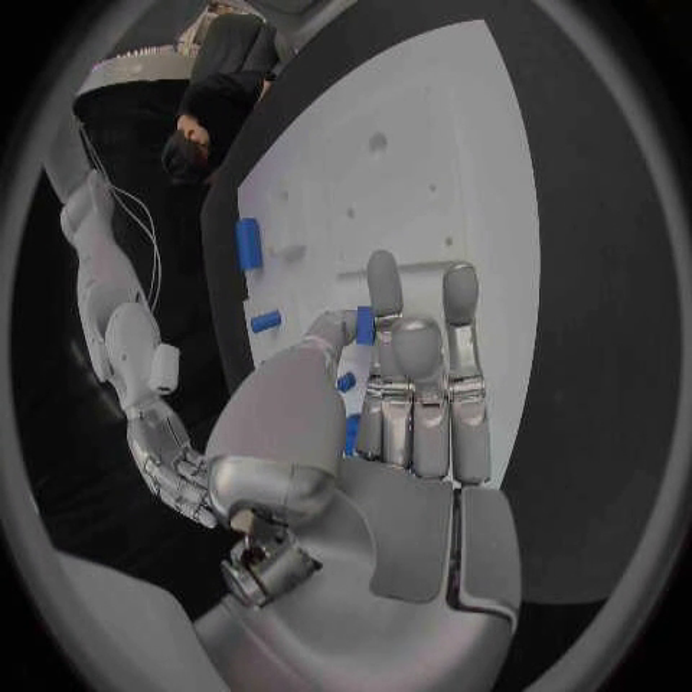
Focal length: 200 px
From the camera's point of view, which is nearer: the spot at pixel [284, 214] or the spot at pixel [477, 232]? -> Closer: the spot at pixel [477, 232]
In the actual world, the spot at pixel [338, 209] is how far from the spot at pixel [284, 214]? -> Roughly 0.062 metres.
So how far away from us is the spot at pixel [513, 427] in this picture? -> Its depth is about 0.109 metres.
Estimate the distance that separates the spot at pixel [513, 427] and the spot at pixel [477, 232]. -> The distance is about 0.113 metres.
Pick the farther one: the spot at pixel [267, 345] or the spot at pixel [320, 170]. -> The spot at pixel [267, 345] is more distant.
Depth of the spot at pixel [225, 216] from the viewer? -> Somewhere near 0.350 metres.
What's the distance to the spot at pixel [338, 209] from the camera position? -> Approximately 0.160 metres.
